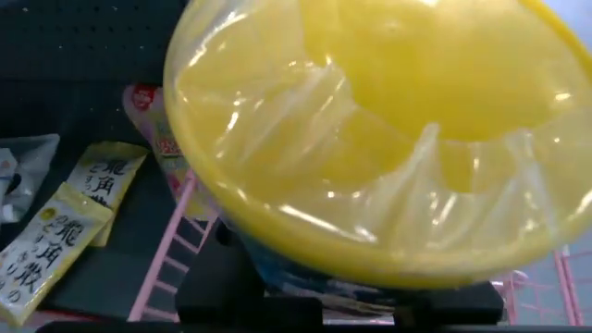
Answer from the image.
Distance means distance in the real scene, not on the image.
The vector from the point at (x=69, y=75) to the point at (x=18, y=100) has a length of 0.167 meters.
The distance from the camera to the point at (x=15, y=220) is 0.516 meters.
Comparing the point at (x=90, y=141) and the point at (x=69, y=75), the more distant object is the point at (x=90, y=141).
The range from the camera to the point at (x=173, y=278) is 0.446 meters.
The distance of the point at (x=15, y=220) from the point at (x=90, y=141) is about 0.177 meters.
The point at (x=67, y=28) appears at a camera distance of 0.381 meters.
